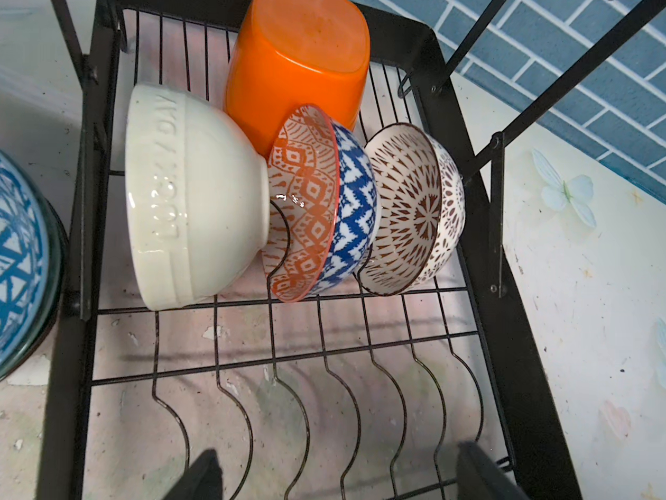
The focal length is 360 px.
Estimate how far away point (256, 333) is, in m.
0.255
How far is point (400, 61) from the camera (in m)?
0.384
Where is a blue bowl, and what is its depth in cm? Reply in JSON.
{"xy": [357, 221], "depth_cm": 19.3}
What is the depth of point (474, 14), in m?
0.436
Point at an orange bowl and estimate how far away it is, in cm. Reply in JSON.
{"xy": [301, 55], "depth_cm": 22.7}
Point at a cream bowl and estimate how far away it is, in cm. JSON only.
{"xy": [198, 192], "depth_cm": 15.8}
